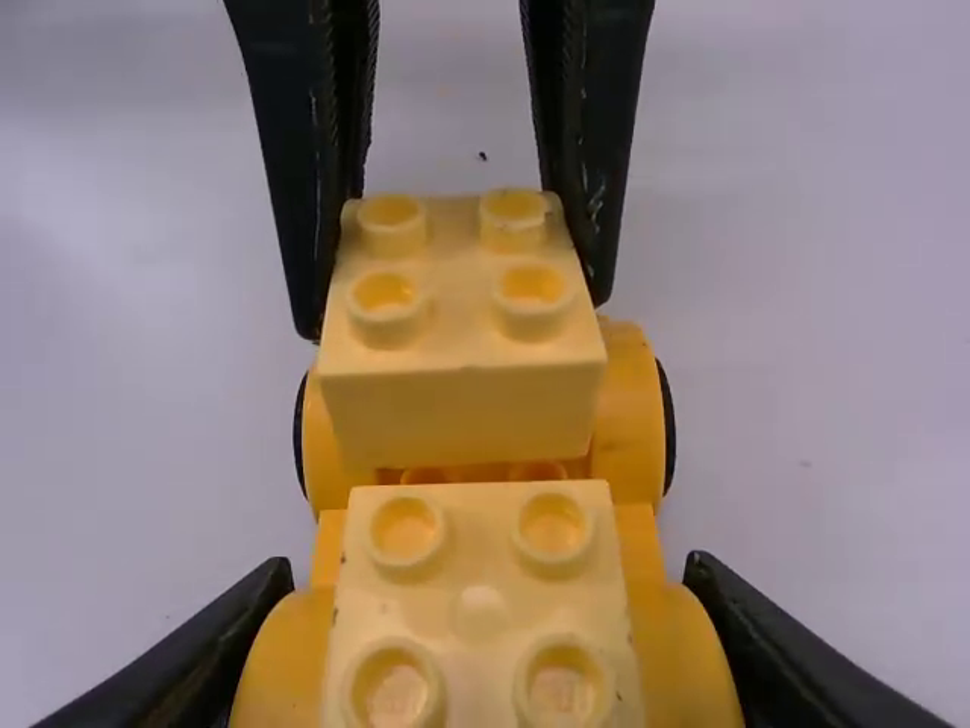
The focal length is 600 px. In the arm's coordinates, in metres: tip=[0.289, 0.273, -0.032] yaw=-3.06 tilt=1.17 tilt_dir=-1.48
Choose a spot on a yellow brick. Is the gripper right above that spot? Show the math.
Yellow brick: pixel (463, 355)
Where the gripper would land: (491, 589)
Offset right in the picture ≈ -0.002 m
Offset up in the picture ≈ 0.011 m
Picture right, in the arm's axes = (cos(yaw), sin(yaw)) = (cos(-3.06), sin(-3.06)) = (-0.997, -0.082)
Picture up, in the arm's axes = (-sin(yaw), cos(yaw)) = (0.082, -0.997)
Move = offset right * picture right + offset up * picture up = -0.002 * (-0.997, -0.082) + 0.011 * (0.082, -0.997) = (0.003, -0.011) m
Goal = tip + move = (0.289, 0.273) + (0.003, -0.011) = (0.292, 0.262) m
Distance to move = sqrt(0.003^2 + (-0.011)^2) = 0.011 m
Lined up (within 0.02 m)? 0.011 < 0.02, so yes
